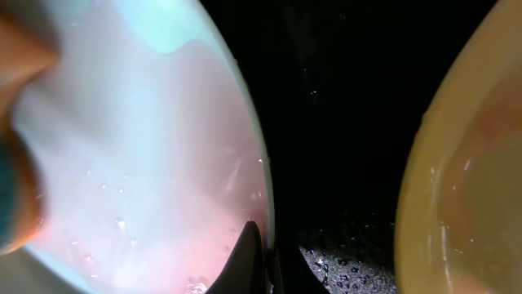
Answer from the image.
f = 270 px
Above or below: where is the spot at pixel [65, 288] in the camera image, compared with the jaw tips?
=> below
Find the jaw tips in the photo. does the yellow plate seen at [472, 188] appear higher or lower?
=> higher
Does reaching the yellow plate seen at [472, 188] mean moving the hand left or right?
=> right
